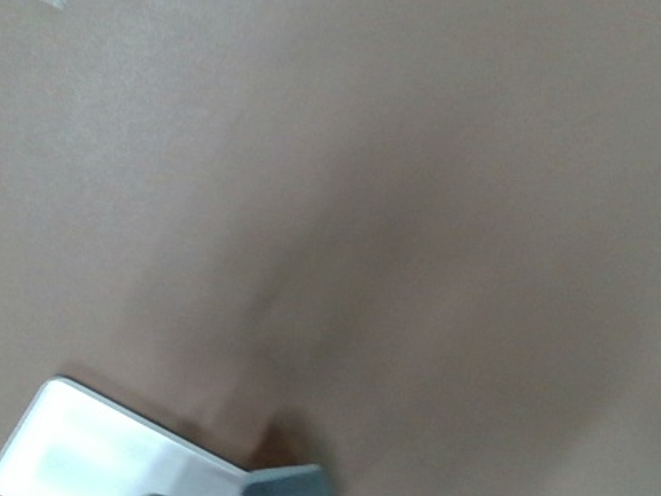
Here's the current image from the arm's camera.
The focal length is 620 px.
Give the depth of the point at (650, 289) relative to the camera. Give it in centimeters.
Roughly 42.2 centimetres
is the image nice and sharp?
no, it looks soft and a bit grainy.
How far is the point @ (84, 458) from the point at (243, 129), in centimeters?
Roughly 22.8 centimetres
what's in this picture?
it's a mostly empty brownish surface with soft shadows, a shiny silvery-white object with a rounded corner and a dark grey piece at the bottom left, and a tiny pale bit at the top left edge.
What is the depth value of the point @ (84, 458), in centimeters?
Roughly 37.5 centimetres
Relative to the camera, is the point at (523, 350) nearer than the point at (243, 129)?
No
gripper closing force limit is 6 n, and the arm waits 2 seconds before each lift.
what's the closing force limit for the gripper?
it's 6 n.
